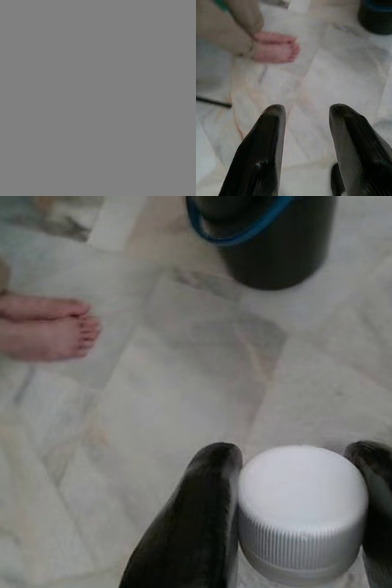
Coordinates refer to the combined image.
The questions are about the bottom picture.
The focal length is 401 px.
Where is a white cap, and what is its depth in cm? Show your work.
Position in the image: (303, 510)
Opposite edges: (303, 445), (303, 586)
Size in pixels = 586 − 445 = 141 px
Real size ≈ 3.0 cm
Depth = focal length × real size ÷ size in pixels = 401 × 3.0 ÷ 141 = 8.5 cm
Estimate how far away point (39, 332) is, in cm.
84.5
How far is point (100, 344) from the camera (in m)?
0.87
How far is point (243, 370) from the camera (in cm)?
78.5
